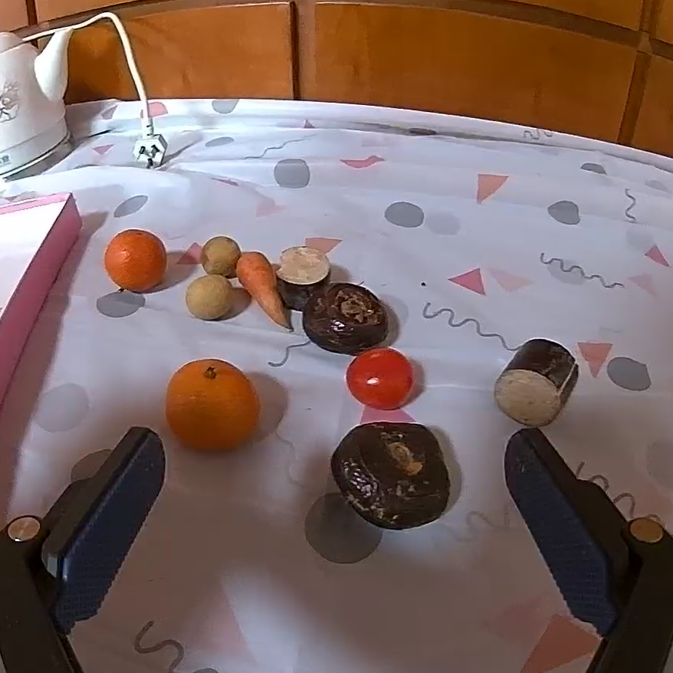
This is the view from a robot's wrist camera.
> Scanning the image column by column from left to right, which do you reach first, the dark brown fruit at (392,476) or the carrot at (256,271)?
The carrot.
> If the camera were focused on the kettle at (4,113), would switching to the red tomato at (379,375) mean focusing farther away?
No.
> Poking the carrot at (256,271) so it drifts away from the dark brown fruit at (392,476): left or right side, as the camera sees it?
Right.
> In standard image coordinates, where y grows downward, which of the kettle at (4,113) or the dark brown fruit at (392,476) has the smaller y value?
The kettle.
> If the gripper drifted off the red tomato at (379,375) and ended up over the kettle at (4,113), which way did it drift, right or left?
Left.
